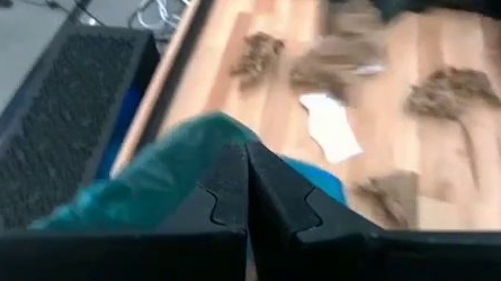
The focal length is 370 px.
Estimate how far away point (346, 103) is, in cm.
54.6
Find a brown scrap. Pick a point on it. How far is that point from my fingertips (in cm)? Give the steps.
Where the fingertips would meet: at (249, 160), depth ≈ 11.0 cm
Brown scrap: at (256, 61), depth ≈ 58.8 cm
Forward = object depth - fingertip depth = 58.8 - 11.0 = 47.8 cm
Right of the fingertips ≈ 5.5 cm
Down from the fingertips ≈ -7.7 cm
Straight-line distance = √(forward² + right² + down²) = √(47.8² + 5.5² + (-7.7)²) = 48.7 cm
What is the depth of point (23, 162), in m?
0.752
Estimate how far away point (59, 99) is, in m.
0.838
